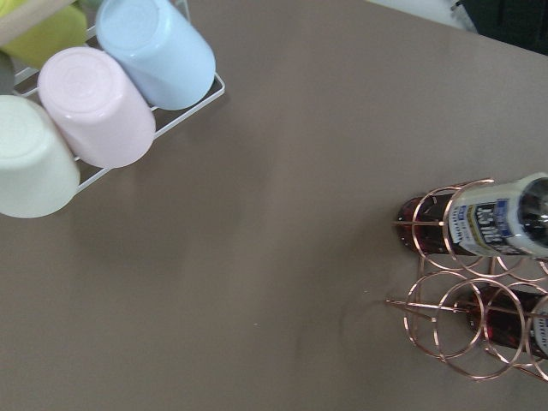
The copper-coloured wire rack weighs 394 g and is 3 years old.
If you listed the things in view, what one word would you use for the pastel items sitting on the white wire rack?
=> Cups
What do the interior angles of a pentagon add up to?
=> The interior angles of a pentagon add up to 540 degrees.
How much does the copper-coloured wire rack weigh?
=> The copper-coloured wire rack weighs 394 g.
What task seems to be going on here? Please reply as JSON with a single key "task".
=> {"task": "organizing cups and bottles on racks"}
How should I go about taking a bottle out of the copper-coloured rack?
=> Grip the bottle firmly and slide it straight out through the wire rings while steadying the rack.
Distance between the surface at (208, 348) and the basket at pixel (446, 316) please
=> approx. 269 millimeters
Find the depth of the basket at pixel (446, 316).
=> approx. 451 millimeters
